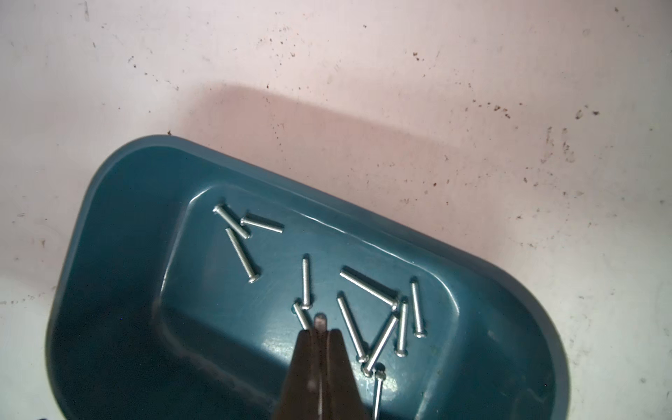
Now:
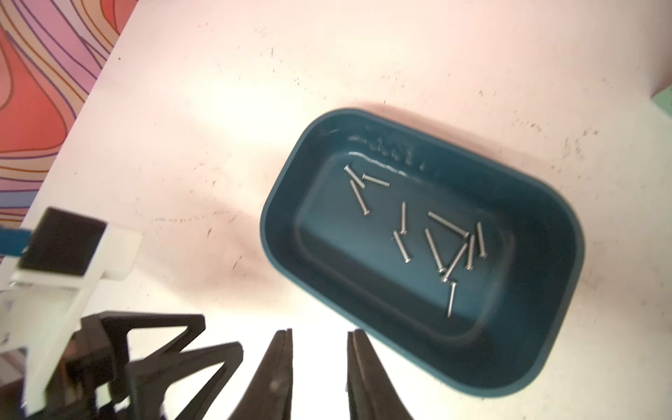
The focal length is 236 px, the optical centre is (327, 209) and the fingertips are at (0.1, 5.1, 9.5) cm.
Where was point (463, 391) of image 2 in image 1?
out of view
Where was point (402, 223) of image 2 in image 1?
[304, 292]
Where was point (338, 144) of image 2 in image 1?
[194, 172]
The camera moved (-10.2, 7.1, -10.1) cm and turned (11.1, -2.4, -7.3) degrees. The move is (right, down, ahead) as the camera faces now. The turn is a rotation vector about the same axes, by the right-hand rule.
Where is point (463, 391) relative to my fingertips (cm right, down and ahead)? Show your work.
Match in image 1: out of view, so can't triangulate
Estimated depth ≈ 16.8 cm
Right of the camera ≈ 9.7 cm
Down from the camera ≈ 12.1 cm
From the fingertips = (right, down, depth) - fingertips = (9.7, 12.1, 16.8) - (0.1, 5.1, 9.5) = (9.6, 7.0, 7.3) cm
Between the fingers? no
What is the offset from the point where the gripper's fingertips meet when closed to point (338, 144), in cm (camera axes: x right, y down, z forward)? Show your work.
Match in image 1: (194, 172)
Lens distortion: small
Corrected for the turn = (194, 172) rotated by (-11.1, 2.4, 7.3) degrees = (212, 203)
Parallax in x = 212 - 338 = -126 px
Pixels from centre = 212 - 327 = -115 px
Depth = (focal length * move right - pixels from centre * move ahead) / parallax = (236 * (-10.2) - (-115) * (-10.1)) / (-126) = (-2407.2 - 1161.5) / (-126) = -3568.7 / (-126) = 28.3 cm
Right of the camera ≈ 1.2 cm
Down from the camera ≈ -7.3 cm
From the fingertips = (right, down, depth) - fingertips = (1.2, -7.3, 28.3) - (0.1, 5.1, 9.5) = (1.1, -12.4, 18.8) cm
Between the fingers? no
